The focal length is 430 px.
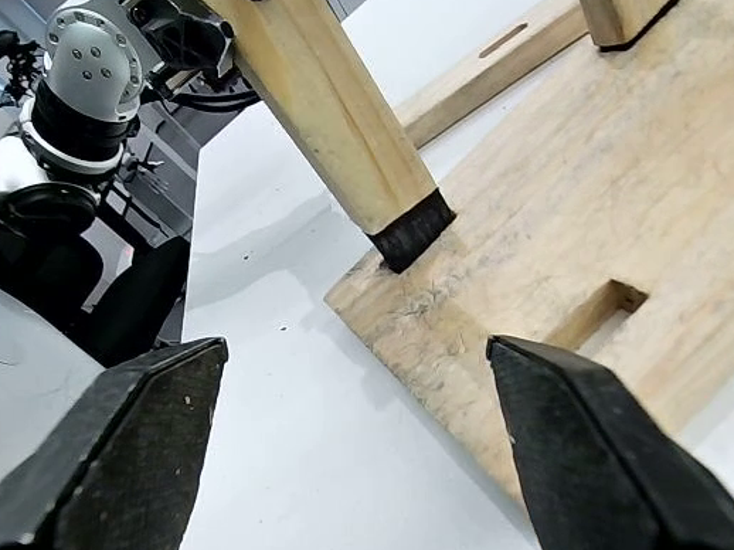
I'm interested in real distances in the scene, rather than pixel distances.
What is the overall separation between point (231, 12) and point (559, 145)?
0.434 feet

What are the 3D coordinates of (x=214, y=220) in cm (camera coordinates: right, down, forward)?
(-16.4, -5.8, 47.1)

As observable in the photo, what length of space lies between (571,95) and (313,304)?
16.8cm

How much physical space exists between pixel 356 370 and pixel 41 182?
0.911ft

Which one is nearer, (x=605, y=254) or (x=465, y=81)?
(x=605, y=254)

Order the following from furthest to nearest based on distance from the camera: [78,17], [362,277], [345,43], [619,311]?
[78,17]
[362,277]
[345,43]
[619,311]

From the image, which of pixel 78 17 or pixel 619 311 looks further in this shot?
pixel 78 17

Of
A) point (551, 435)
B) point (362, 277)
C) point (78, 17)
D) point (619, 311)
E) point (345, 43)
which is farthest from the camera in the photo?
point (78, 17)

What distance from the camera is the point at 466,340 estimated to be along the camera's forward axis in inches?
5.87

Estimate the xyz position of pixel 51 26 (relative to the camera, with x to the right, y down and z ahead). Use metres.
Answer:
(-0.187, -0.146, 0.268)

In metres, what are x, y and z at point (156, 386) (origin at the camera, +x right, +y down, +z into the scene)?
(-0.034, 0.018, 0.068)

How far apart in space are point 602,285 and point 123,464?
131 millimetres

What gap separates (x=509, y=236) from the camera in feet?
0.553

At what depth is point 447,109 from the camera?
287 mm

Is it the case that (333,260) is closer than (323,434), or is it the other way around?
(323,434)

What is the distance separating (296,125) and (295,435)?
0.137 m

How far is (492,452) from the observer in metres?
0.121

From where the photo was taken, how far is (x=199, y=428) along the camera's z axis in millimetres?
83

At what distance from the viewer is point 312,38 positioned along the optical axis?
0.535 ft

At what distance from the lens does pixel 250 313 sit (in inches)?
11.87

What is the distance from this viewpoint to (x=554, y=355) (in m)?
0.081

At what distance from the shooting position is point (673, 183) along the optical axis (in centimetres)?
14.1

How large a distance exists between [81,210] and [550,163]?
0.324 m
